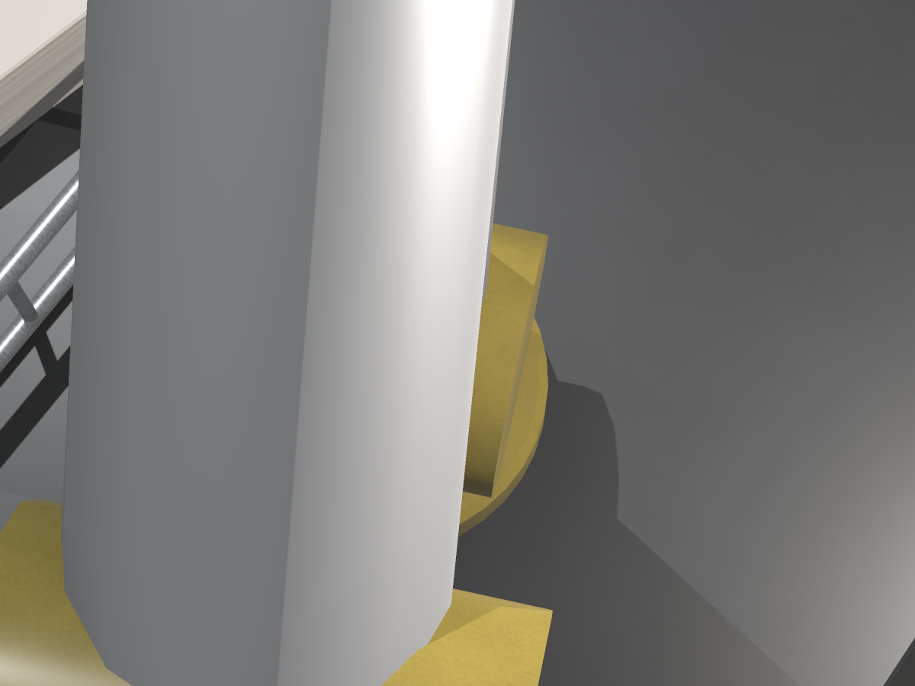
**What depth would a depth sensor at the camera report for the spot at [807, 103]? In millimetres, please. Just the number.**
1130

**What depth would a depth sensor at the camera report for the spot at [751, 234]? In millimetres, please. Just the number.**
1115

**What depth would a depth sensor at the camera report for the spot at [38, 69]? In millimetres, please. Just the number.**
1084

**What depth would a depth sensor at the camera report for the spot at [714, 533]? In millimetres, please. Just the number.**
1083

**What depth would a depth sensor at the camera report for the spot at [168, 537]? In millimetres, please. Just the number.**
487

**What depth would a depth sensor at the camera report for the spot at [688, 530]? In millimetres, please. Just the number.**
1083

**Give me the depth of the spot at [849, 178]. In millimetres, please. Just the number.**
1122

